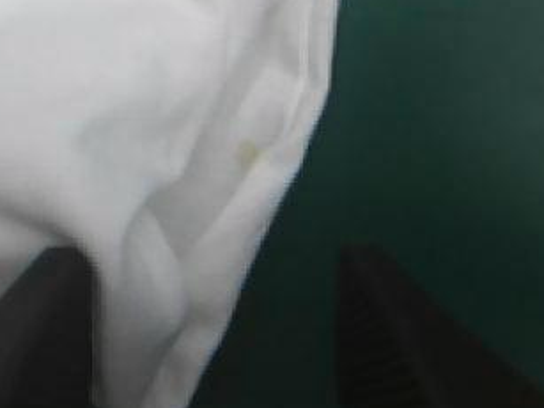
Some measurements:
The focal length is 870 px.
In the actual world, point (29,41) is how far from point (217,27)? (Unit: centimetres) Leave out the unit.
3.0
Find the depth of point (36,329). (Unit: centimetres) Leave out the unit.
9.6
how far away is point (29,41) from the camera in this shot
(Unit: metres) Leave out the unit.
0.133
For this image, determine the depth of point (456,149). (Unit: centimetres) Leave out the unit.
14.6
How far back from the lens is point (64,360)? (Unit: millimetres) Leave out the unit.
106
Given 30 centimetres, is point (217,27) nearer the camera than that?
yes
